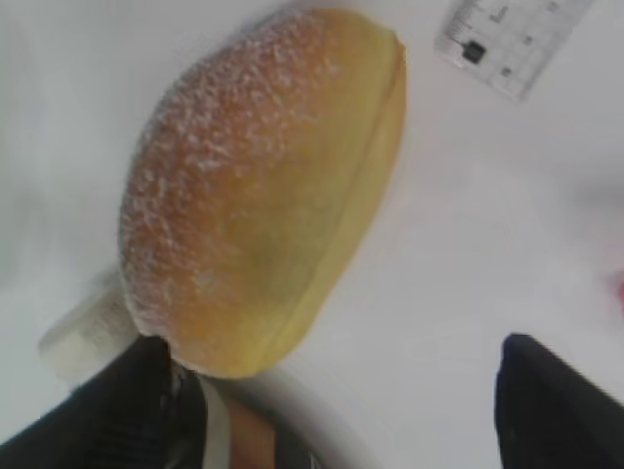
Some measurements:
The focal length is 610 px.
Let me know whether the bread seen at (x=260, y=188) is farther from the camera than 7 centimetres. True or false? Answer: True.
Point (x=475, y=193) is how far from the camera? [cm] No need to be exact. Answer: ~19 centimetres.
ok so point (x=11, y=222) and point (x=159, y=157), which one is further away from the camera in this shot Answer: Point (x=11, y=222).
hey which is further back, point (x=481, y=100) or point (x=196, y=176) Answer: Point (x=481, y=100).
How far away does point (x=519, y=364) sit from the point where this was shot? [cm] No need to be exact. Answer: ~10 centimetres.
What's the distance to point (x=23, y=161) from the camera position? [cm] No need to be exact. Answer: ~22 centimetres.
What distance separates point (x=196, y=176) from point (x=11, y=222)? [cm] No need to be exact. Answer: ~13 centimetres.
